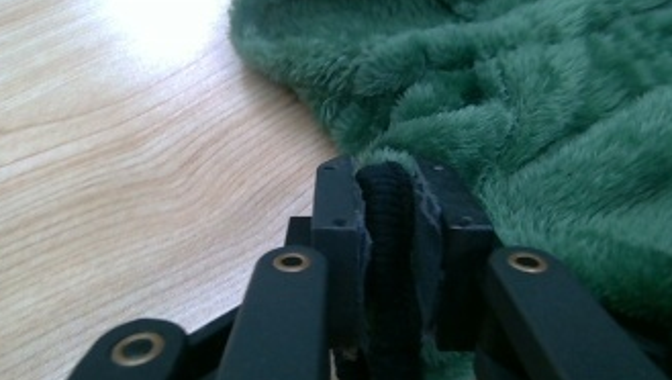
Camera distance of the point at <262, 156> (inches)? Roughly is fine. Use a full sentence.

The estimated depth of the point at <262, 156> from the camera is 5 inches.

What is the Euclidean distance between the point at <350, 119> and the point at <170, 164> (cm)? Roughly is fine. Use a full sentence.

The real-world distance between the point at <350, 119> and the point at <170, 164> is approximately 5 centimetres.

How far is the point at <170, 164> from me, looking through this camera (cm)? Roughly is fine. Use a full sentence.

The estimated depth of the point at <170, 164> from the camera is 13 centimetres.

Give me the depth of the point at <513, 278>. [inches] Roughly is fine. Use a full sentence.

The estimated depth of the point at <513, 278> from the camera is 3 inches.

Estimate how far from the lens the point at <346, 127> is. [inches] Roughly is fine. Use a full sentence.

In this image, the depth of the point at <346, 127> is roughly 5 inches.

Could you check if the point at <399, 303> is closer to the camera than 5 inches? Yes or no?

yes

